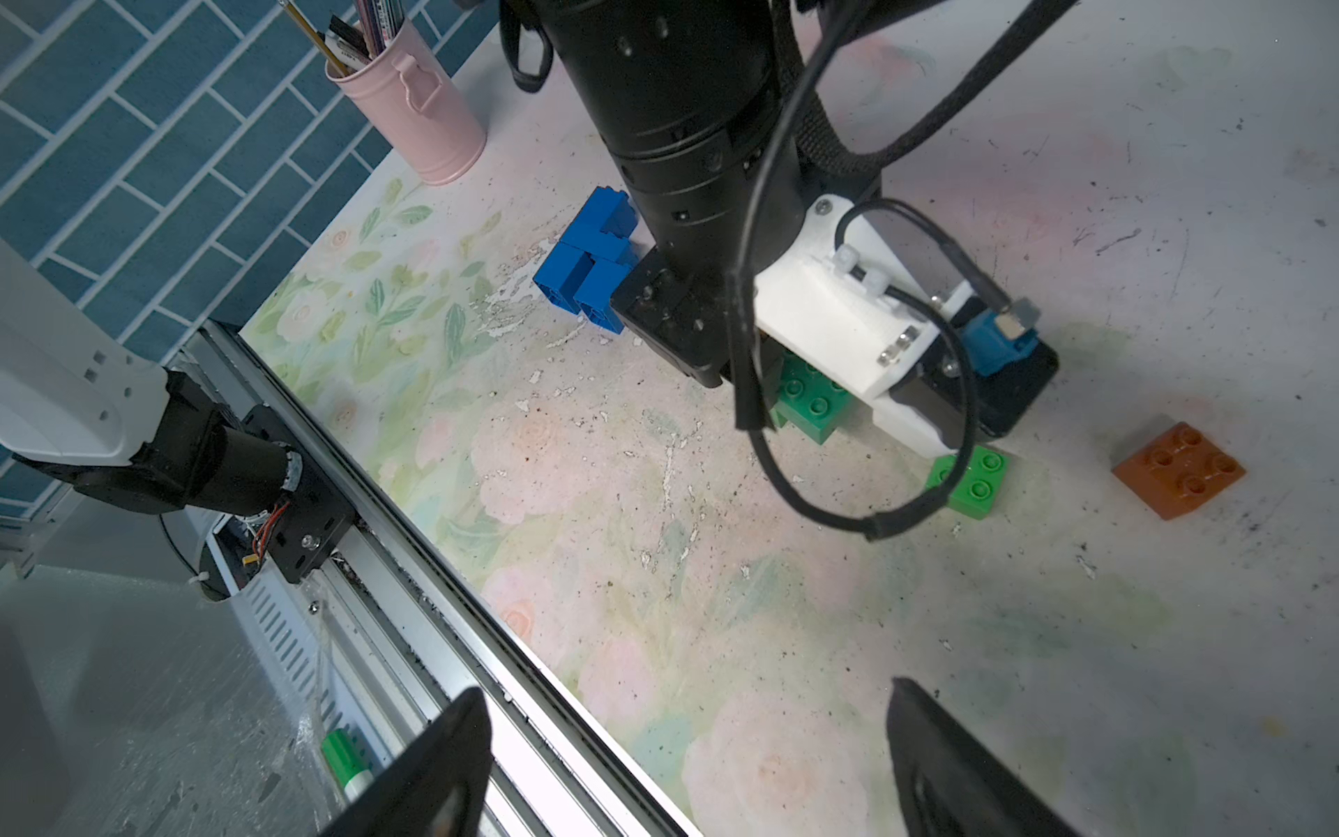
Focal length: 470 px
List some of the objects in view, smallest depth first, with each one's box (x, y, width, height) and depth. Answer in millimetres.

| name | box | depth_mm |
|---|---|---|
| blue plastic block | [961, 310, 77, 67] | 138 |
| orange lego brick | [1112, 422, 134, 98] | 224 |
| green marker | [321, 729, 52, 74] | 313 |
| blue plastic block | [575, 259, 55, 75] | 364 |
| blue plastic block | [560, 223, 76, 45] | 373 |
| blue plastic block | [534, 242, 59, 72] | 377 |
| blue plastic block | [572, 186, 65, 53] | 385 |
| pink metal cup | [326, 20, 159, 165] | 453 |

